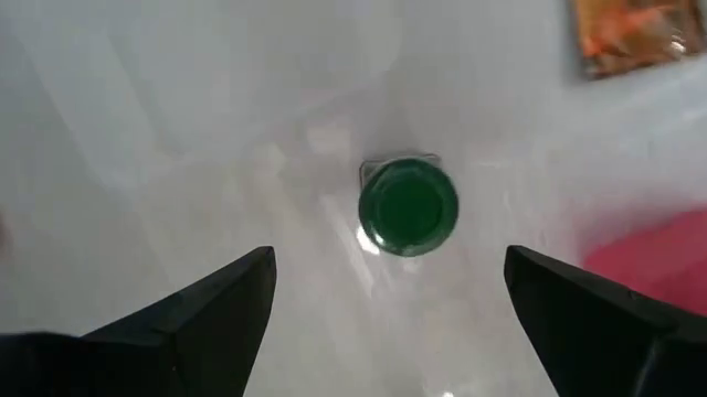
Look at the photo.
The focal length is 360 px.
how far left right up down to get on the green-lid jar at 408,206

0.9cm right, 0.1cm up

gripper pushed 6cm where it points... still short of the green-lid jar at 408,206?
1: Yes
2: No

2

